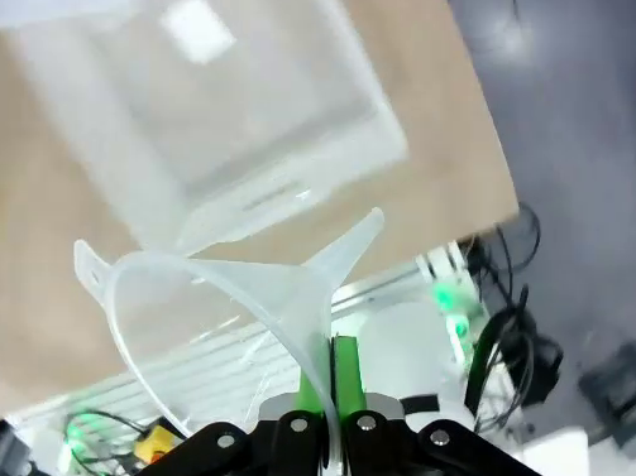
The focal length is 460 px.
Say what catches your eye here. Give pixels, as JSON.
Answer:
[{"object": "translucent funnel", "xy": [221, 304]}]

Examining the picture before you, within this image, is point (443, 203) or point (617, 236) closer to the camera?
point (443, 203)

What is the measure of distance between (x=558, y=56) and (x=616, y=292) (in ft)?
3.113

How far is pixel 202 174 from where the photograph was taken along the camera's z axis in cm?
39.2

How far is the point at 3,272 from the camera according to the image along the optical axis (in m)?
0.453

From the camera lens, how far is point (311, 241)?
418 millimetres

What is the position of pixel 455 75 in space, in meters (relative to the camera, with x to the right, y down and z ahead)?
(0.110, -0.131, 0.340)

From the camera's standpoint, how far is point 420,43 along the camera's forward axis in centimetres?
33.0

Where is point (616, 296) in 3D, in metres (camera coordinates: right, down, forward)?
(1.171, 0.219, 1.521)

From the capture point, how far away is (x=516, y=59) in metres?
1.158

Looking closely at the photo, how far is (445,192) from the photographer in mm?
390

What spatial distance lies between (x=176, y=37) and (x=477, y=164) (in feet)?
0.896

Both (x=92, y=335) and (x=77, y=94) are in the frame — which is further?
(x=92, y=335)

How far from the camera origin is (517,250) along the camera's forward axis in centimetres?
144.4

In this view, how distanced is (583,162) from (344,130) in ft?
4.062

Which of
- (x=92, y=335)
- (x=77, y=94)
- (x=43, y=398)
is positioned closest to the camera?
(x=77, y=94)

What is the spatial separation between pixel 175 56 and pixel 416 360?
0.426 m

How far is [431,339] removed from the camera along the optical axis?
0.563 meters
